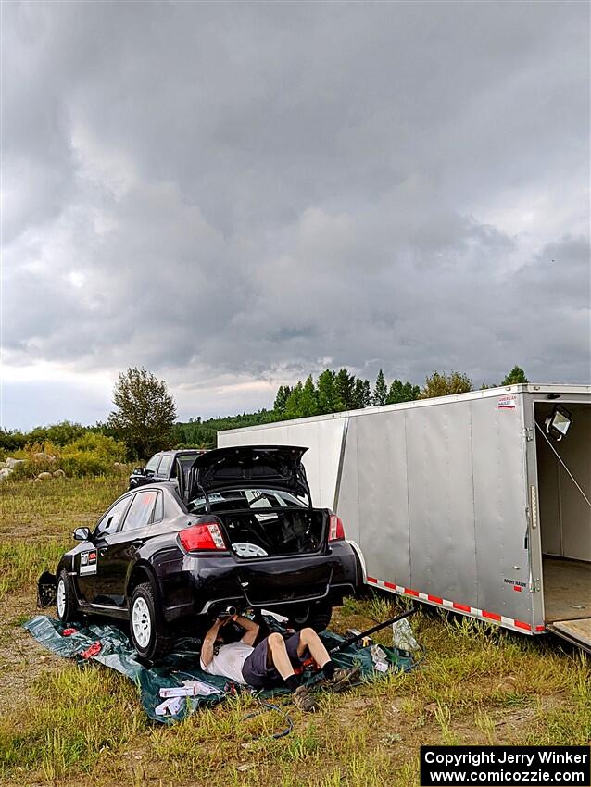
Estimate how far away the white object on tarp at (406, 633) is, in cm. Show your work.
Opposite edges: (399, 620), (412, 652)
Real span ≈ 32.5 cm
Apparent span = √((412 − 399)² + (652 − 620)²) = 35 px
Focal length ≈ 750 px
Distance from the camera = focal length × real span / apparent span = 750 × 32.5 / 35 = 696.4 cm
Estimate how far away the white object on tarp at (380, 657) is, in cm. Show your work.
Opposite edges: (377, 644), (384, 674)
Real span ≈ 27.1 cm
Apparent span = √((384 − 377)² + (674 − 644)²) = 31 px
Distance from the camera = focal length × real span / apparent span = 750 × 27.1 / 31 = 655.6 cm
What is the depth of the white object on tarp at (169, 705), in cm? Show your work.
Opposite edges: (155, 708), (183, 708)
Real span ≈ 21.3 cm
Apparent span = 183 − 155 = 28 px
Distance from the camera = focal length × real span / apparent span = 750 × 21.3 / 28 = 570.5 cm
